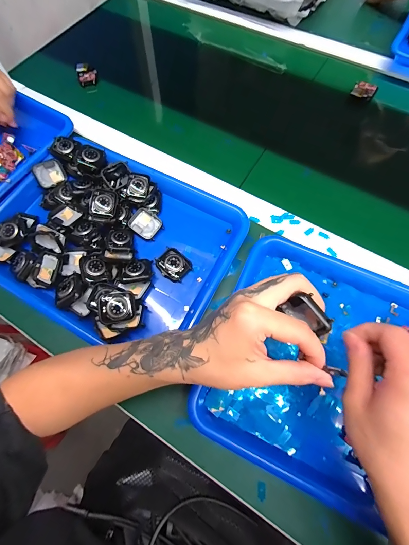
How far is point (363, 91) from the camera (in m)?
0.496
